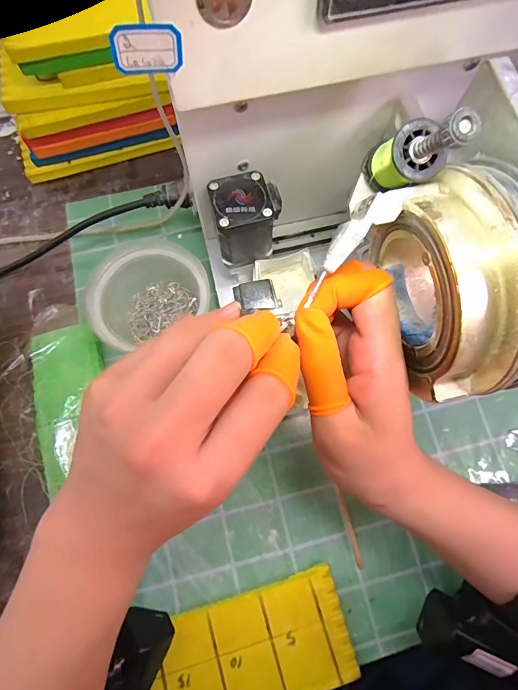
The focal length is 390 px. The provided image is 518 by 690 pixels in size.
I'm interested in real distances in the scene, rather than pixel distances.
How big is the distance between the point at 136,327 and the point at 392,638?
32.2 centimetres

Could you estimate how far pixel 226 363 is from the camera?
14.8cm

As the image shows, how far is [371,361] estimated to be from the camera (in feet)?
0.65

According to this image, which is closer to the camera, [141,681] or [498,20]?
[498,20]

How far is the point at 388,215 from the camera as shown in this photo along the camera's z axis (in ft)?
0.63

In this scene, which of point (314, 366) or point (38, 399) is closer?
point (314, 366)

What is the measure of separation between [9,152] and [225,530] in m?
0.44

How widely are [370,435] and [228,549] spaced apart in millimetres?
181

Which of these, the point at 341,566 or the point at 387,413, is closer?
the point at 387,413

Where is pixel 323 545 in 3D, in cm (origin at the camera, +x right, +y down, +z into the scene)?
(5.1, 16.1, 30.9)

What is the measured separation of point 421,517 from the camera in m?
0.22

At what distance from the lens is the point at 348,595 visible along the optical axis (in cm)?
30.0

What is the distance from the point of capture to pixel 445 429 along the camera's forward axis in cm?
33.5

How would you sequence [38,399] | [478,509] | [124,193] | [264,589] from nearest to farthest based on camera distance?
[478,509]
[264,589]
[38,399]
[124,193]

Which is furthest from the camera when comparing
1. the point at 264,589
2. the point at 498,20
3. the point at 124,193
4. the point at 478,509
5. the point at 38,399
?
the point at 124,193

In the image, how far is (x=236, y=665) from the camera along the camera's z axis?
276 mm

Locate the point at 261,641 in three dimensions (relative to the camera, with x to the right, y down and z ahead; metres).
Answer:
(0.002, 0.216, 0.280)

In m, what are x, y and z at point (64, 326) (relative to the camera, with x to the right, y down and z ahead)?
(-0.178, -0.017, 0.352)

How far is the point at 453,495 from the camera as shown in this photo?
230 mm

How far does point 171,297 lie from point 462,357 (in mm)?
250

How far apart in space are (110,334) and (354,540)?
257mm

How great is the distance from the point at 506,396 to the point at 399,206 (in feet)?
0.79

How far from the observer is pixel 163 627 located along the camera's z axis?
0.821ft
